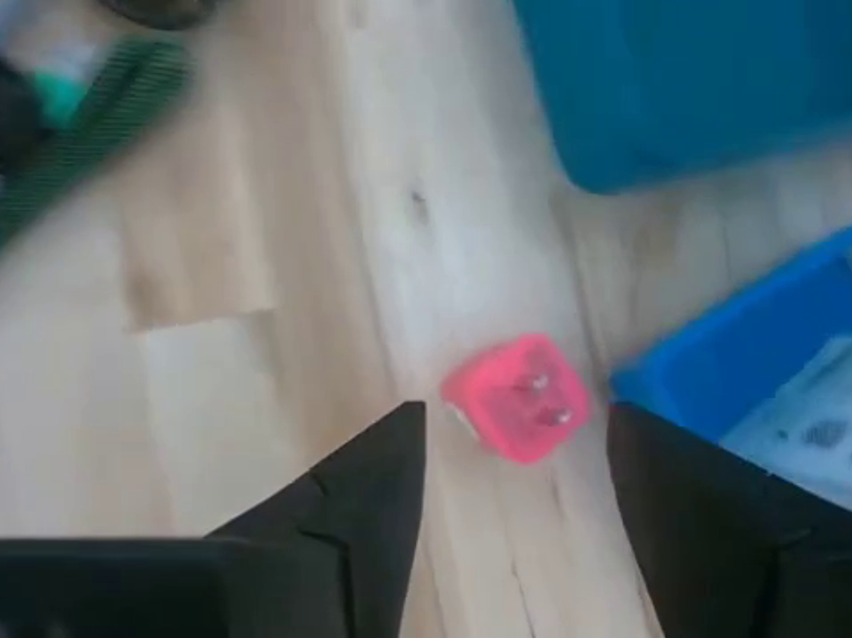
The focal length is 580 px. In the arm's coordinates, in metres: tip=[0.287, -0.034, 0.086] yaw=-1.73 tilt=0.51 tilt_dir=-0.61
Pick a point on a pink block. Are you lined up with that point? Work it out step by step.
Pink block: pixel (514, 398)
Spot straight below the gripper: (426, 402)
Gap right in the picture: about 0.020 m
Gap up in the picture: about 0.002 m
Picture right, in the arm's axes = (cos(yaw), sin(yaw)) = (cos(-1.73), sin(-1.73)) = (-0.159, -0.987)
Picture up, in the arm's axes = (-sin(yaw), cos(yaw)) = (0.987, -0.159)
Move = gap right * picture right + gap up * picture up = 0.020 * (-0.159, -0.987) + 0.002 * (0.987, -0.159) = (-0.001, -0.020) m
New position = tip + move = (0.287, -0.034) + (-0.001, -0.020) = (0.286, -0.054) m
Length of the move = sqrt((-0.001)^2 + (-0.020)^2) = 0.02002 m
Lined up (within 0.02 m)? 0.02002 >= 0.02, so no
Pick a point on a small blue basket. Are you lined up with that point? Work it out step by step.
Small blue basket: pixel (783, 338)
Spot straight below the gripper: (426, 402)
Gap right in the picture: about 0.152 m
Gap up in the picture: about 0.025 m
Picture right, in the arm's axes = (cos(yaw), sin(yaw)) = (cos(-1.73), sin(-1.73)) = (-0.159, -0.987)
Picture up, in the arm's axes = (-sin(yaw), cos(yaw)) = (0.987, -0.159)
Move = gap right * picture right + gap up * picture up = 0.152 * (-0.159, -0.987) + 0.025 * (0.987, -0.159) = (0.001, -0.154) m
New position = tip + move = (0.287, -0.034) + (0.001, -0.154) = (0.288, -0.188) m
Length of the move = sqrt(0.001^2 + (-0.154)^2) = 0.154 m
Lined up (within 0.02 m)? 0.154 >= 0.02, so no
